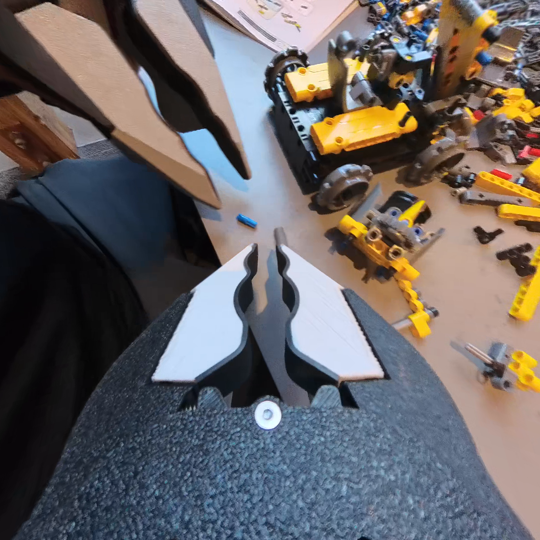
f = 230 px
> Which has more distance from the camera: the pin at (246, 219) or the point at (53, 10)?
pin at (246, 219)
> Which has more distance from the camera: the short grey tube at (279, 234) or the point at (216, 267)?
point at (216, 267)
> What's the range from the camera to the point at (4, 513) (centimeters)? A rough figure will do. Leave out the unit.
12
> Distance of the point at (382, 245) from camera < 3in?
No.
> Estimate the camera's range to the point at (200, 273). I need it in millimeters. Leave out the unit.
281
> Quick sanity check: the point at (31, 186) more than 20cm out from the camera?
Yes.
